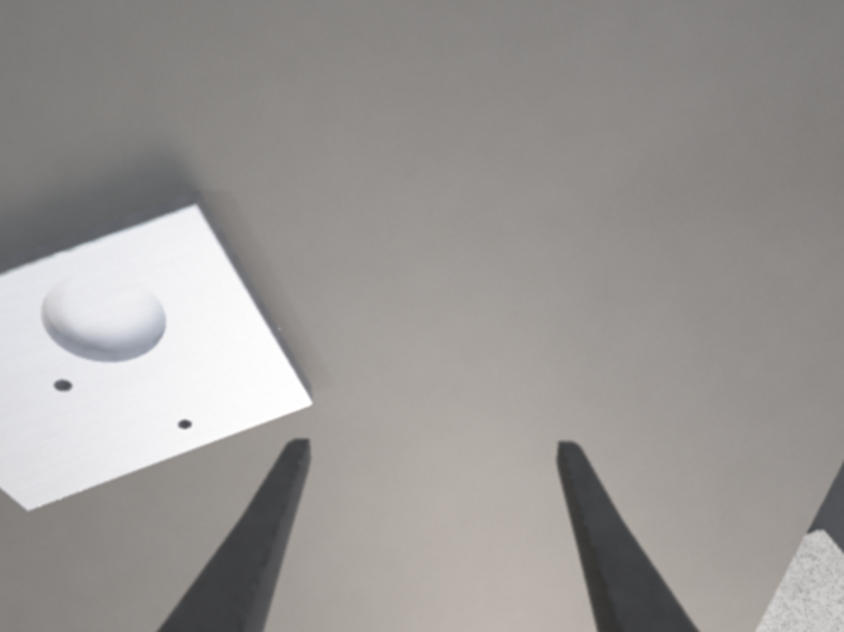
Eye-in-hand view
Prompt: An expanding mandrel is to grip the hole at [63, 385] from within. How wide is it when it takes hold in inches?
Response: 0.2

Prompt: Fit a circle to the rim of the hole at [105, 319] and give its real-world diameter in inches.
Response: 1.1

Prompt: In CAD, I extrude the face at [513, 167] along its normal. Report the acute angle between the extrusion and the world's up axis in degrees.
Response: 0

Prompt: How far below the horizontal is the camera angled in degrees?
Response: 52

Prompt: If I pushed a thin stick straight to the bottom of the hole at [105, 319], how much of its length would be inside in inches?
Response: 0.2

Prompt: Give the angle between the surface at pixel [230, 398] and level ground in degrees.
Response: 0

